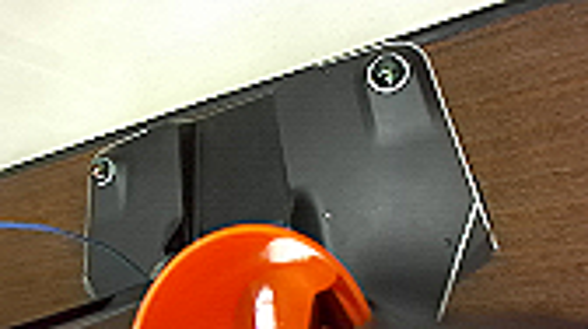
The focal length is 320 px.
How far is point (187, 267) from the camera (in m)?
0.126
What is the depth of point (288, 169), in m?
0.467
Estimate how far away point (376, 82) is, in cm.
44.0
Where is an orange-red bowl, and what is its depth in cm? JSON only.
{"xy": [257, 285], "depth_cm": 14.4}
